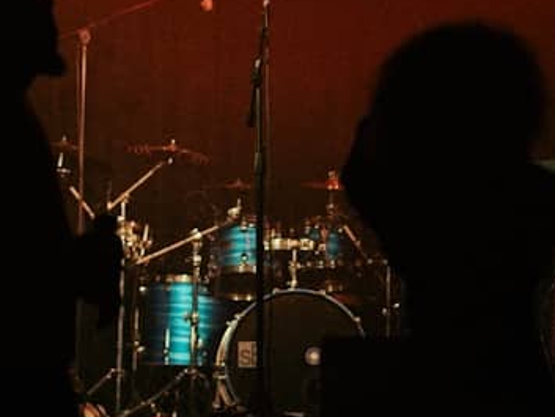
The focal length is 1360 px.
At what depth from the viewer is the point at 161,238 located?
10.3 m

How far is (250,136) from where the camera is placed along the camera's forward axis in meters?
10.6

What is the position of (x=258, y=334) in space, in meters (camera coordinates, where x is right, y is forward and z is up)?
(-0.09, 6.45, -0.59)

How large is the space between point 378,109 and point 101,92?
7.89 m

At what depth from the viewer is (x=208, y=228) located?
32.1 feet

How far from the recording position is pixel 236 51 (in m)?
10.7

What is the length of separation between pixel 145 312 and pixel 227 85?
2.26m

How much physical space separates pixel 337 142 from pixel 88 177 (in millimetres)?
1985

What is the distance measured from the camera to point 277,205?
1055cm

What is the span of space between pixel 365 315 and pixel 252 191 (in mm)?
1172

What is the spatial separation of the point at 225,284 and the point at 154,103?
79.8 inches

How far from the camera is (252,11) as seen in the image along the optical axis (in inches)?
418

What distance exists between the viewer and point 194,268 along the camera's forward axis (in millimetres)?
9185

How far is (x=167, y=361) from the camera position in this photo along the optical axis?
30.0 feet

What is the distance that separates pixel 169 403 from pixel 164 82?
2643mm

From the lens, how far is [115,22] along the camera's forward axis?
10.5m

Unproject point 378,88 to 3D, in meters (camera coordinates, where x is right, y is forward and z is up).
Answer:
(0.21, 2.85, 0.25)

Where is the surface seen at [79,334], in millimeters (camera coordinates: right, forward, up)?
(-1348, 9295, -855)
